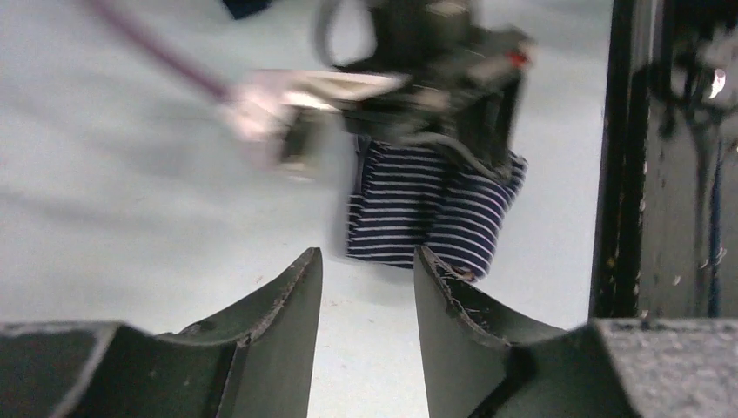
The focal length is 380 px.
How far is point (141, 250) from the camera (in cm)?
26.8
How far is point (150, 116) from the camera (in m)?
0.289
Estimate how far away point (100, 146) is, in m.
0.282
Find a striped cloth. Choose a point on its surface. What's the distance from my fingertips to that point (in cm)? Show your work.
Where the fingertips would meet: at (367, 257), depth ≈ 14.9 cm
Striped cloth: at (426, 204), depth ≈ 26.4 cm
Ahead = object depth − fingertip depth = 26.4 − 14.9 = 11.5 cm
Right of the fingertips ≈ 4.0 cm
Down from the fingertips ≈ -2.3 cm
Straight-line distance = √(ahead² + right² + down²) = √(11.5² + 4.0² + (-2.3)²) = 12.4 cm
